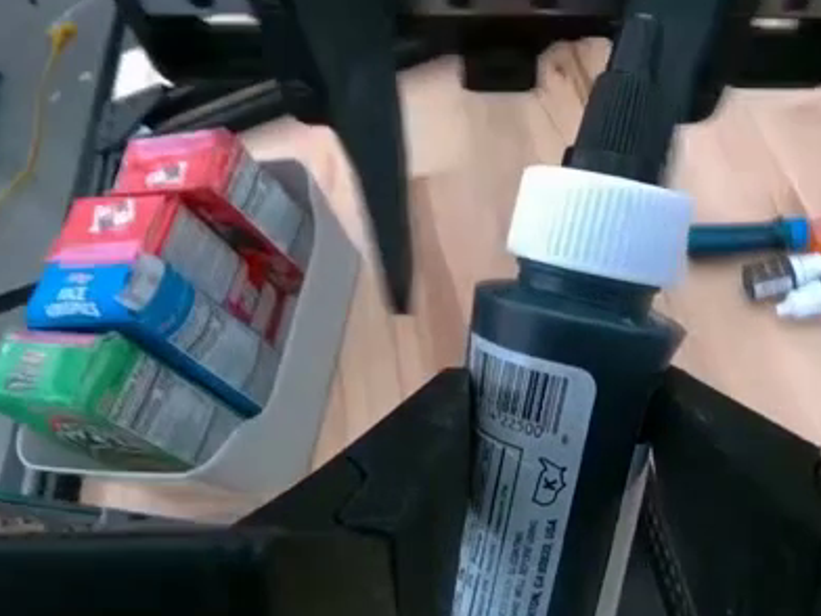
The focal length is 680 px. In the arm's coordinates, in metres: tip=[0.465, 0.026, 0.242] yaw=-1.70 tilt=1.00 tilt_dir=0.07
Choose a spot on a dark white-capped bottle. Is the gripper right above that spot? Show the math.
Dark white-capped bottle: pixel (564, 397)
Going straight down, the gripper lands at: (564, 405)
Gap right in the image ≈ 0.003 m
Gap up in the image ≈ -0.008 m
Image right, in the arm's axes = (cos(yaw), sin(yaw)) = (cos(-1.70), sin(-1.70)) = (-0.129, -0.992)
Image up, in the arm's axes = (-sin(yaw), cos(yaw)) = (0.992, -0.129)
Move = gap right × image right + gap up × image up = 0.003 × (-0.129, -0.992) + (-0.008) × (0.992, -0.129) = (-0.008, -0.002) m
New position = tip + move = (0.465, 0.026) + (-0.008, -0.002) = (0.457, 0.024) m
Distance to move = √((-0.008)² + (-0.002)²) = 0.008 m
Lined up (within 0.02 m)? 0.008 < 0.02, so yes
